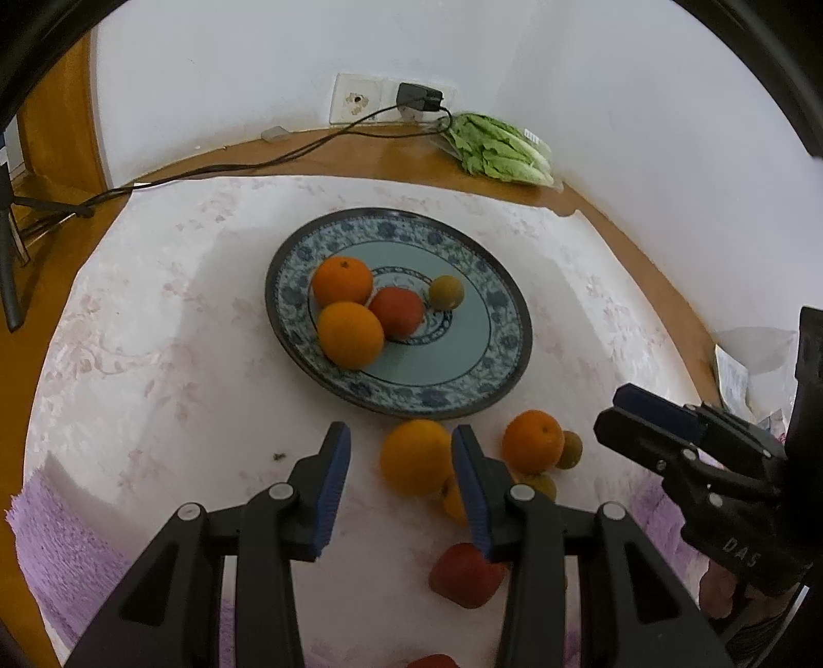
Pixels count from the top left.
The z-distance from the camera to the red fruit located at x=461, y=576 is 10.4 centimeters.
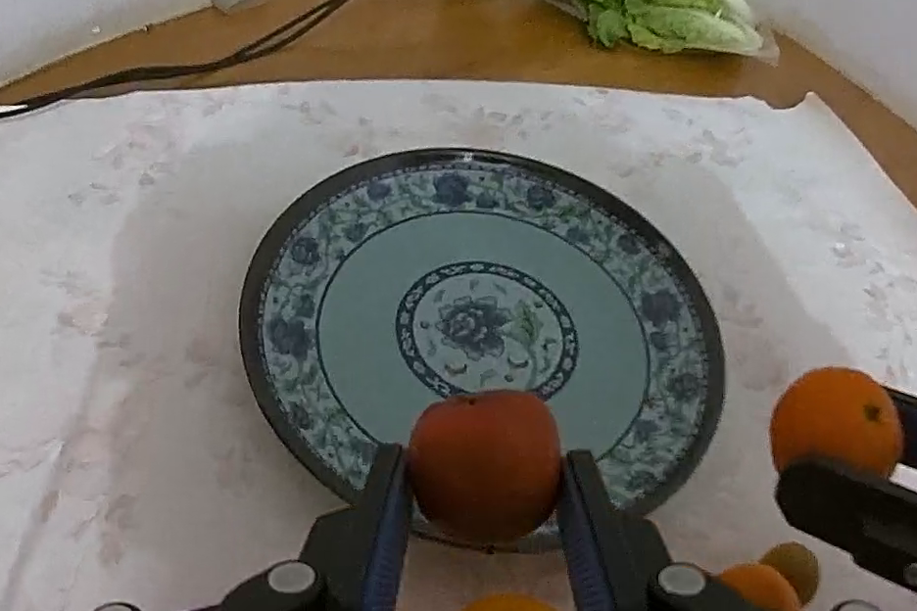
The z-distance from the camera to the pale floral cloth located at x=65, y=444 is 16.3 centimeters.
